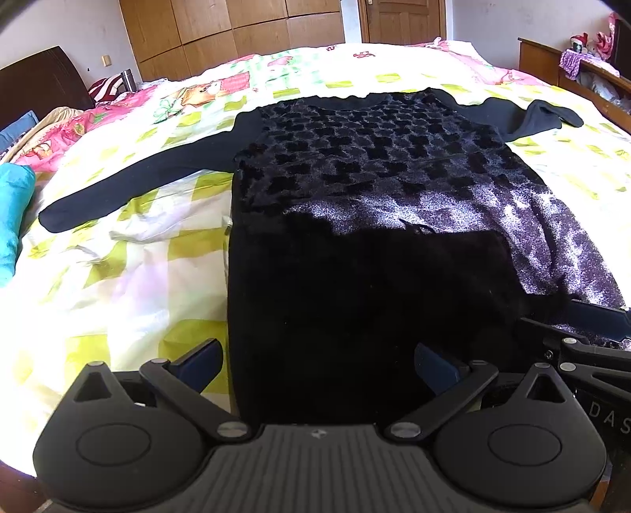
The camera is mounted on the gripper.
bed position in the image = [118, 276]
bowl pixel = No bowl visible
